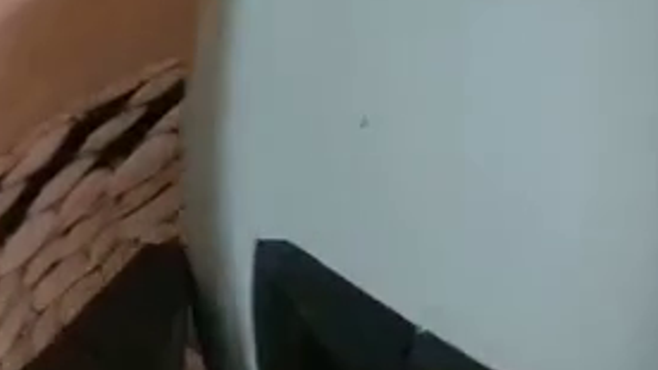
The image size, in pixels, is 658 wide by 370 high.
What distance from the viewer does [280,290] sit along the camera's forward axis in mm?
91

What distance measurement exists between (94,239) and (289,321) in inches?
2.59

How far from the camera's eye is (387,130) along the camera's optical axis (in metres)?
0.160

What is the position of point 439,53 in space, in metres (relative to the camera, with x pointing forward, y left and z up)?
(0.168, -0.022, 0.027)

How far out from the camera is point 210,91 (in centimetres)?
10.4

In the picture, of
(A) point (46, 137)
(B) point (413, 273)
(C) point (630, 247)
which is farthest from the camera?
(C) point (630, 247)

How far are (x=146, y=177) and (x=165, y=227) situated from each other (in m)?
0.011

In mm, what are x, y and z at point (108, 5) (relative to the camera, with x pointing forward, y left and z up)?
(141, 41, 34)

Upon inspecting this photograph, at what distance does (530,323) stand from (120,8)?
0.377 ft

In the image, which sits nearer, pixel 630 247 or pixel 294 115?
pixel 294 115

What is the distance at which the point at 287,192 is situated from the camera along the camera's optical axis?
0.138 m

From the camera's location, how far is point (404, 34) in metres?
0.161

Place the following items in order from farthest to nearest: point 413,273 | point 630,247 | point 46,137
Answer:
point 630,247, point 413,273, point 46,137

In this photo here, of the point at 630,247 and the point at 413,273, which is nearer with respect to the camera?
the point at 413,273

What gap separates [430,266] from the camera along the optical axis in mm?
170

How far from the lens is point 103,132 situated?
14.0 cm

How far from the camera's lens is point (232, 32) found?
10.6 centimetres

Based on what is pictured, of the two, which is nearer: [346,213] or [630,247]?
[346,213]

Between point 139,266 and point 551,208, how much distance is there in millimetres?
123

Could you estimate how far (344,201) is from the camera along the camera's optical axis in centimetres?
15.2

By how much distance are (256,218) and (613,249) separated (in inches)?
4.30

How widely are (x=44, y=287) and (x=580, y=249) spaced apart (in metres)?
0.126

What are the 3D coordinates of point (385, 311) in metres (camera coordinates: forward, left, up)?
(0.085, -0.005, -0.013)
